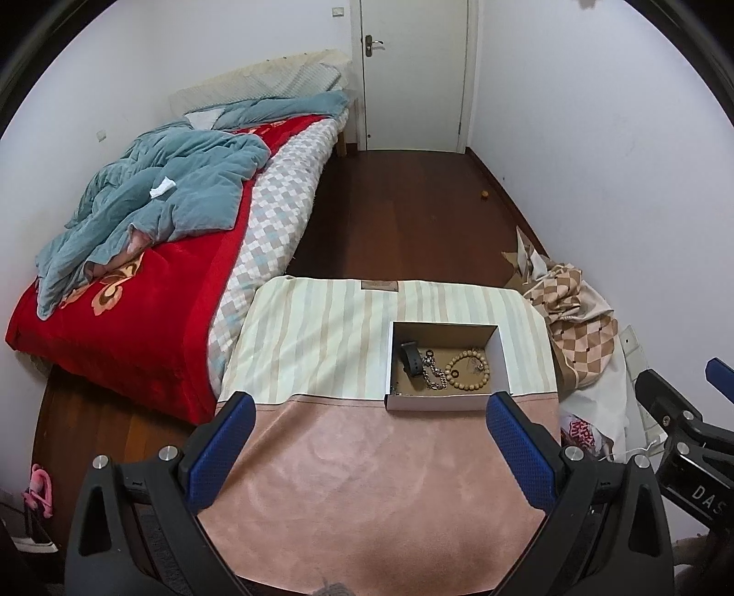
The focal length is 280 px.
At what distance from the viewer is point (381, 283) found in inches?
22.42

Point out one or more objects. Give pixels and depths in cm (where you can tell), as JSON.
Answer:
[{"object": "black strap", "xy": [410, 358], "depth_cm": 40.9}, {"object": "silver chain", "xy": [434, 376]}, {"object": "open white cardboard box", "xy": [436, 404], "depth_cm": 38.0}]

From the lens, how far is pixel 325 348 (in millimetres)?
477

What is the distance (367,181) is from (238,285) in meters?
1.49

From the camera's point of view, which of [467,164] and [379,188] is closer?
[379,188]

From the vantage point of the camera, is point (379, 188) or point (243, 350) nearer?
point (243, 350)

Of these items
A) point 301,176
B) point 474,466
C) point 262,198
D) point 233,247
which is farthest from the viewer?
point 301,176

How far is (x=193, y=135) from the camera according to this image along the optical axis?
2.561 feet

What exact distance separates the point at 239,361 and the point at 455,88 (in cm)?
235.9

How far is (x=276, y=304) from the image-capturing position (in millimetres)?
536

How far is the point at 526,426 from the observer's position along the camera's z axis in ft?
0.27

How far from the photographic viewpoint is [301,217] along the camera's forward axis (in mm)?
769

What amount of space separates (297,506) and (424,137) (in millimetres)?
2498

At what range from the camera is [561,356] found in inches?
26.48

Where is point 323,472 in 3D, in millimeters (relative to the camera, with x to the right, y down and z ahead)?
(-66, 233, 356)

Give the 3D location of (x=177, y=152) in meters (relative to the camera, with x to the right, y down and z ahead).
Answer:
(-0.726, -0.602, 0.758)

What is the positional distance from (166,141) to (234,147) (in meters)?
0.33

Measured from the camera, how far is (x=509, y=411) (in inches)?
3.69
